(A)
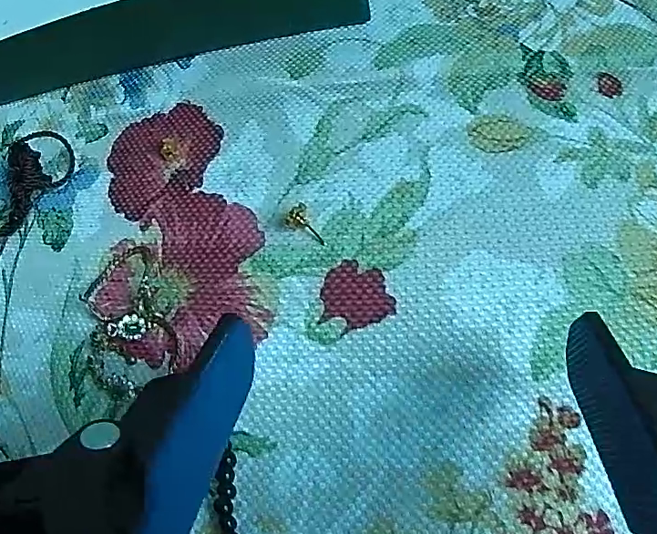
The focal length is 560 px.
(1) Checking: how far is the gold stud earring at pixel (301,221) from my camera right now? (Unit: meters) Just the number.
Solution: 0.170
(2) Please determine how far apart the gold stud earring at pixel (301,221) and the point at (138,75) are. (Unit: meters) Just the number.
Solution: 0.109
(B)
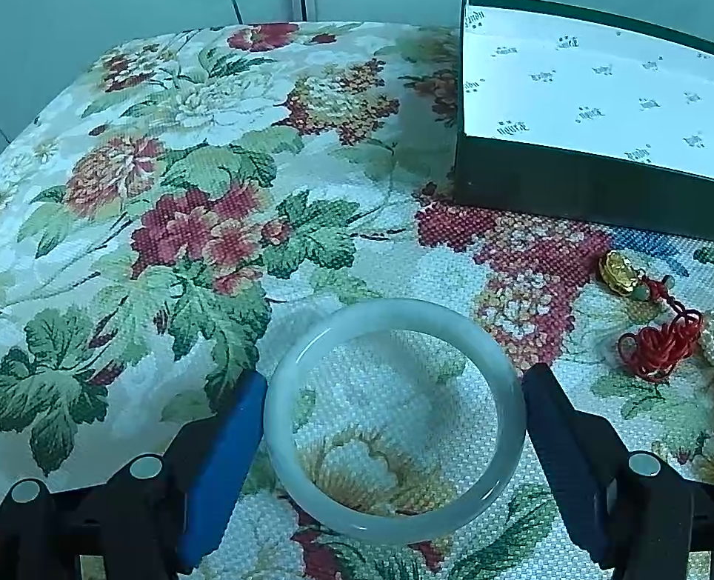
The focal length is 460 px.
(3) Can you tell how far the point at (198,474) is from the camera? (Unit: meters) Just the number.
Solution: 0.075
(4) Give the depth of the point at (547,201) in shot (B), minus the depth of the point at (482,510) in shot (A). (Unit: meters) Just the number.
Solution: 0.049
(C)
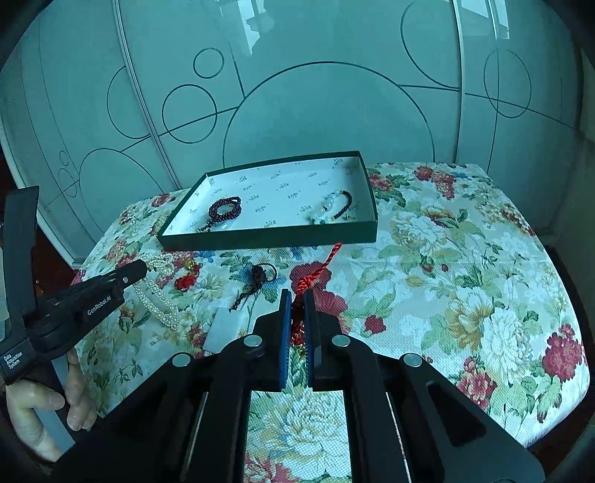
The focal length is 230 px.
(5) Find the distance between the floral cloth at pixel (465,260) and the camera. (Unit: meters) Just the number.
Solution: 0.226
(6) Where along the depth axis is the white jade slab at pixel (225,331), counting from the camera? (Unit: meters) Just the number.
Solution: 0.219
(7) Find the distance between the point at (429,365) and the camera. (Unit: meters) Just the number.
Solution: 0.061
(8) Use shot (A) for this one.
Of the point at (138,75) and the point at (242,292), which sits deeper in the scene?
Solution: point at (138,75)
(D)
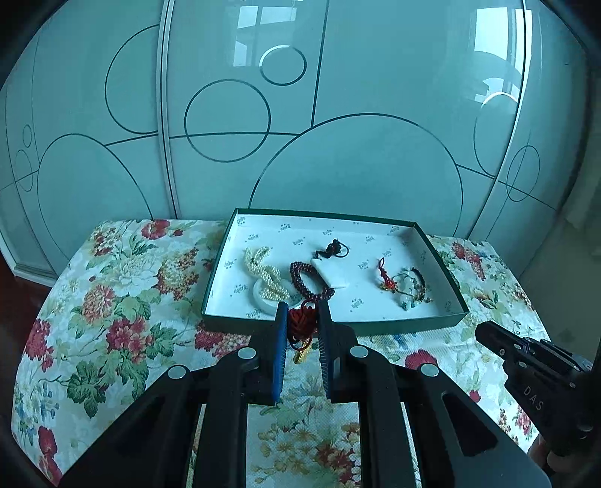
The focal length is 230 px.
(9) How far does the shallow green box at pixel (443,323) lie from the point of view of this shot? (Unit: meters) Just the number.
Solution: 0.249
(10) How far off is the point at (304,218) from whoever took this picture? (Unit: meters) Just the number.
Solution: 0.386
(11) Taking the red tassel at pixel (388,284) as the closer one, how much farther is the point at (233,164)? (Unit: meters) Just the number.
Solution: 0.067
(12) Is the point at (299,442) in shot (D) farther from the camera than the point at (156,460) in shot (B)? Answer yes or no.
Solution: Yes.
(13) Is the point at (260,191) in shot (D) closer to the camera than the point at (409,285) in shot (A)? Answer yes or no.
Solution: No.
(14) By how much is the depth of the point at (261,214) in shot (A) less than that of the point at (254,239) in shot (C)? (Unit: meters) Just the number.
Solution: 0.121
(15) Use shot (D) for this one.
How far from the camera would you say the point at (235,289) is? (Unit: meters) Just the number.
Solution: 0.284
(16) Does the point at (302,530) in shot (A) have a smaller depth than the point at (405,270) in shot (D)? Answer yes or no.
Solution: Yes.
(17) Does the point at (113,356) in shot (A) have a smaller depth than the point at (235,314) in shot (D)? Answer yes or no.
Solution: Yes.
